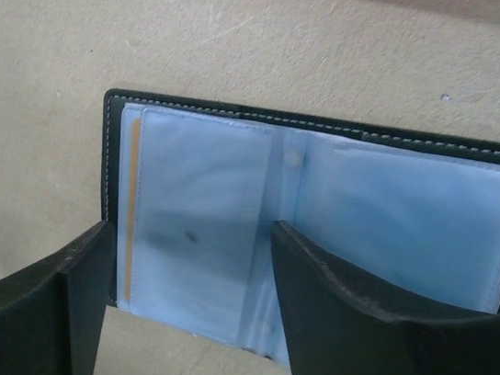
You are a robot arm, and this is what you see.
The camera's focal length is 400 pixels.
[request] How far is the card holder at pixel [442, 218] from the end effector fingertips?
[reply] Close to 8.2 centimetres.
